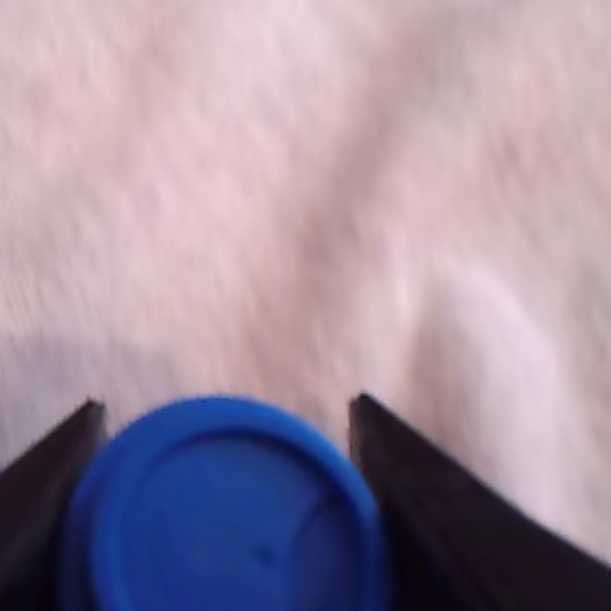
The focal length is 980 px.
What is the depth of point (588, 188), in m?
0.189
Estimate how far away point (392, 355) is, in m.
0.167
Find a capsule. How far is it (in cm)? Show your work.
Pixel: (229, 555)
Edges: (59, 559), (388, 559)
Span in the image = 388 − 59 = 329 px
Physical span ≈ 3.3 cm
Distance = focal length × physical span ÷ span in the image = 980 × 3.3 ÷ 329 = 9.8 cm
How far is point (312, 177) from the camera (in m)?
0.186
